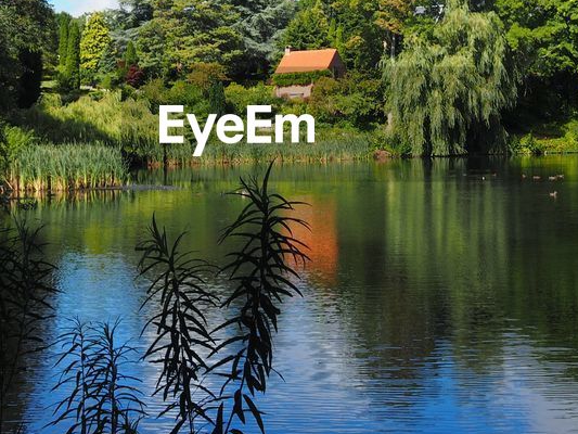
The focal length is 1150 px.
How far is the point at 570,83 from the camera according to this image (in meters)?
47.7

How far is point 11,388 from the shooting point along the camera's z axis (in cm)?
888

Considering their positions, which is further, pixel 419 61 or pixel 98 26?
pixel 98 26

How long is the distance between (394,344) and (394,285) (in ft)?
10.7

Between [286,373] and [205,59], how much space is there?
140ft

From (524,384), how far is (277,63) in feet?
152

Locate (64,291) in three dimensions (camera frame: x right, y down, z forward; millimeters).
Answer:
(-2541, 831, 13249)

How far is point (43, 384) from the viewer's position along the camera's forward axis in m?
9.12

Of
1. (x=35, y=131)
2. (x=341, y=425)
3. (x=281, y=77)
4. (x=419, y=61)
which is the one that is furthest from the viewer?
(x=281, y=77)

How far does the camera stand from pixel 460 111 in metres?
38.3

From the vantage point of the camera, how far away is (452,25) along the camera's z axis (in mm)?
39413

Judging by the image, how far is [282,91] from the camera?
46.9 metres

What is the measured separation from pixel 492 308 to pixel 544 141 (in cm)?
3237

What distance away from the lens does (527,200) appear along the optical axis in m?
23.8

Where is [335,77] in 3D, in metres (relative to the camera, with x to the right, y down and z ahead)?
(2.04, -6.09, 49.88)

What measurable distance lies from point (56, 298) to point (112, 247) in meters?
4.35

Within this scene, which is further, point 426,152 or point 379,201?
point 426,152

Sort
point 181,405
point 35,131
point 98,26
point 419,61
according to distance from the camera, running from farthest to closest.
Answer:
1. point 98,26
2. point 419,61
3. point 35,131
4. point 181,405

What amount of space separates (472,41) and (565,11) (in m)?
8.22

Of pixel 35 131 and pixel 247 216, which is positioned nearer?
pixel 247 216

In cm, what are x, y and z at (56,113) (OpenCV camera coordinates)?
(-657, -295, 3272)

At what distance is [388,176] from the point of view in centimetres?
3200

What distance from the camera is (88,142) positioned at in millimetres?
31292
